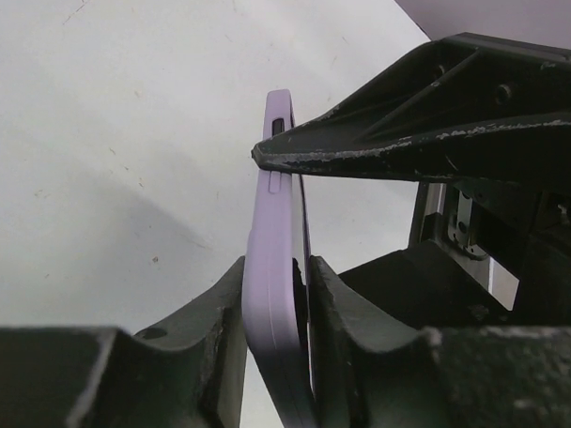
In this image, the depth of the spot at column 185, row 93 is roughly 31.9 cm.
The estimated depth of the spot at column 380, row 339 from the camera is 7.7 cm.
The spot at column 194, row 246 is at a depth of 28.9 cm.
